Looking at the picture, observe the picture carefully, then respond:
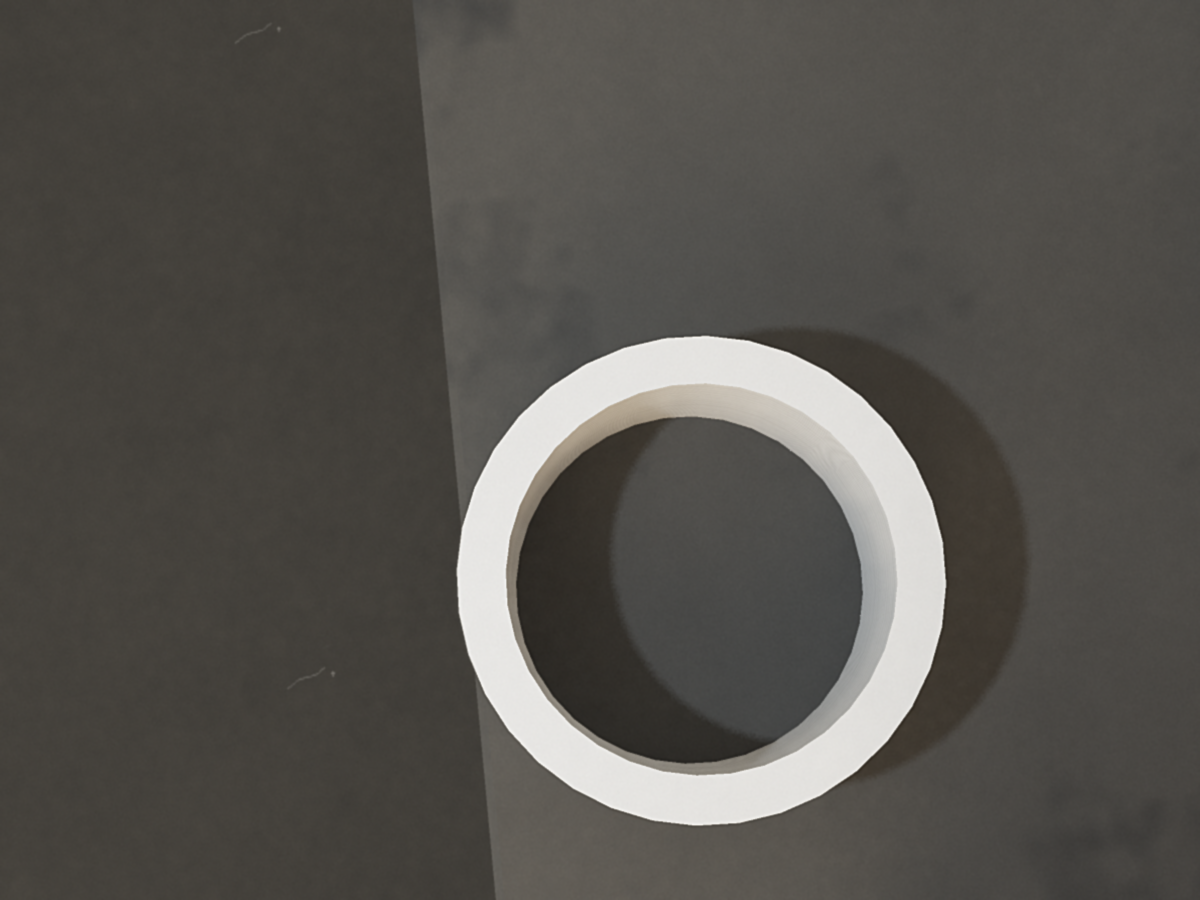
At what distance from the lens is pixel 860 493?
38.5cm

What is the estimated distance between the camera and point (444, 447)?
104.3 cm

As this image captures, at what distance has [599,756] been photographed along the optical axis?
36.1 cm

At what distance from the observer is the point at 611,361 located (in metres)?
0.370

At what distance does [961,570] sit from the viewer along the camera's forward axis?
0.413 meters

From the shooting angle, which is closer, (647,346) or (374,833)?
(647,346)

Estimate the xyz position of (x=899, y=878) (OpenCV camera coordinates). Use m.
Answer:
(0.064, 0.092, 0.406)

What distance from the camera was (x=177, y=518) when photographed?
1.038m

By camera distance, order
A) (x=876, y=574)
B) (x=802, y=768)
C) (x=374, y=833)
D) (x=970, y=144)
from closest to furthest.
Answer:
(x=802, y=768)
(x=876, y=574)
(x=970, y=144)
(x=374, y=833)

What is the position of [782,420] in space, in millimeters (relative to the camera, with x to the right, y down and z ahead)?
(38, -6, 389)

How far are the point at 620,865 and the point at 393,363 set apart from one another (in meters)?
0.668

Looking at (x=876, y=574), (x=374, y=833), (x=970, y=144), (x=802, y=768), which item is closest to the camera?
(x=802, y=768)

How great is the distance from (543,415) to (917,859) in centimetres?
12.9

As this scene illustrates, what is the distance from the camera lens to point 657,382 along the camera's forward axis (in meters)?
0.370

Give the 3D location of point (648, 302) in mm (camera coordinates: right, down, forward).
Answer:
(11, -33, 420)

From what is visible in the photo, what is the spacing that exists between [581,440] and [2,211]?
2.471 ft

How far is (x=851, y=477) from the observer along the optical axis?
383mm

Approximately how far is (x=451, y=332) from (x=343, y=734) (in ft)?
2.100

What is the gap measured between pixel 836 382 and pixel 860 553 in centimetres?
5.5

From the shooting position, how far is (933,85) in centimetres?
42.6

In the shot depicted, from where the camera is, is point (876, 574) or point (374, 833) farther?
point (374, 833)

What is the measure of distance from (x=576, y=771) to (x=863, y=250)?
0.452ft

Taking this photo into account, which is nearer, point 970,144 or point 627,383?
point 627,383
